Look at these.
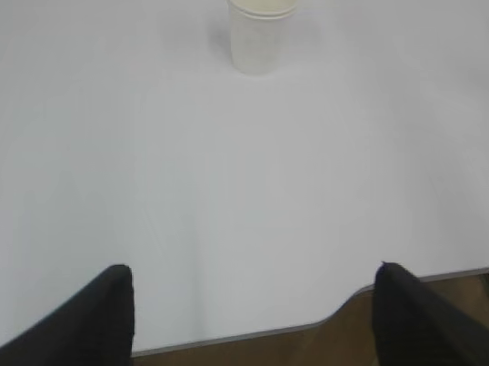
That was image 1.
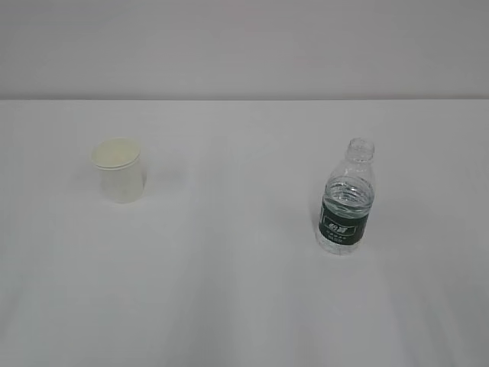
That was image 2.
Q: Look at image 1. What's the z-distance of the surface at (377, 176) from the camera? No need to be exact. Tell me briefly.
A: Maybe 44 centimetres.
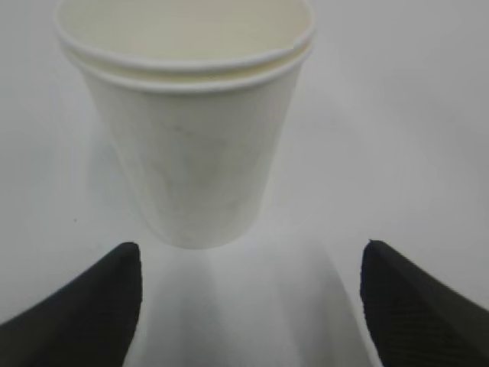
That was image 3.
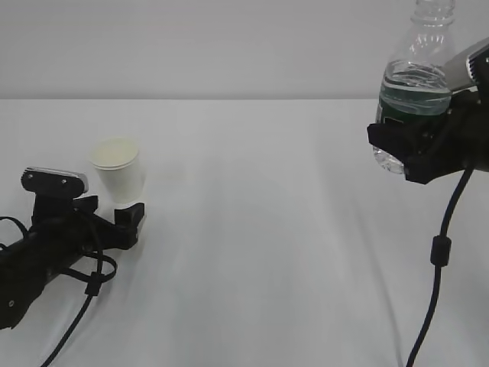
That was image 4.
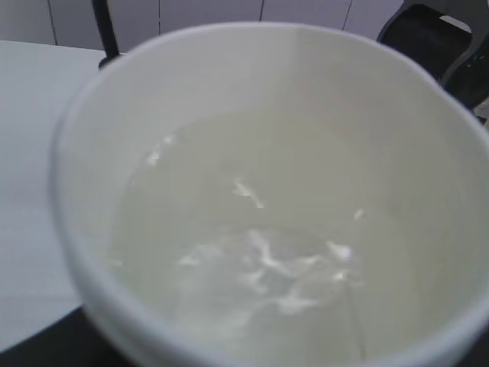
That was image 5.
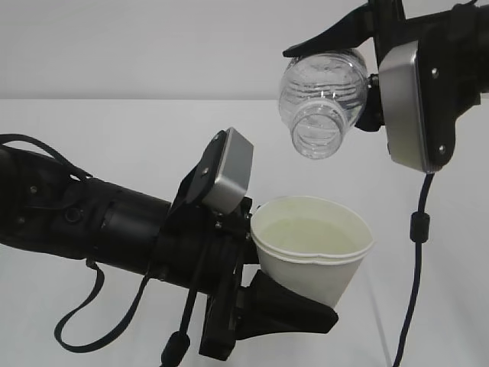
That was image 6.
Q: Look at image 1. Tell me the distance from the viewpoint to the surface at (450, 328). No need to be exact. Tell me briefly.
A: I'd estimate 9 centimetres.
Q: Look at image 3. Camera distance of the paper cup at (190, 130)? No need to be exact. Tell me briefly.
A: That's 10 centimetres.
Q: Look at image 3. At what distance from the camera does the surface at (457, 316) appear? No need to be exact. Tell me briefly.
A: Estimated at 8 centimetres.
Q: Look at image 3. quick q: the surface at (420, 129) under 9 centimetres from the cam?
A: No.
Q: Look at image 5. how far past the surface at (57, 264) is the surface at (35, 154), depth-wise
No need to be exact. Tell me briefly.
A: Roughly 9 centimetres.
